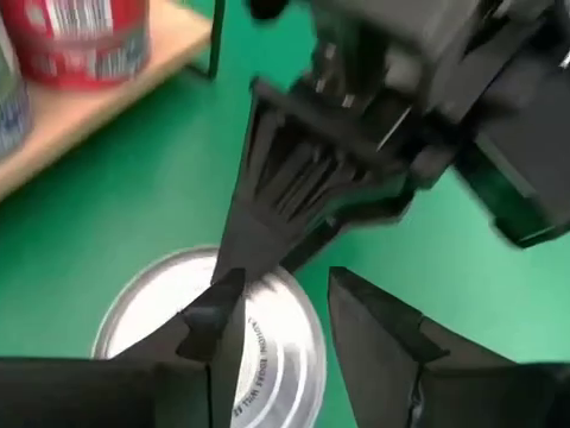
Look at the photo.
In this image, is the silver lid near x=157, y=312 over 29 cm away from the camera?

no

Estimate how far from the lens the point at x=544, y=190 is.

13 cm

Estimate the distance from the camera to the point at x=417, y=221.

28 cm

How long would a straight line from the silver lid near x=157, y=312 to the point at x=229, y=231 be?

4 cm

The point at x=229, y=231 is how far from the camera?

14 cm

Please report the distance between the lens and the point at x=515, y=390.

4 cm

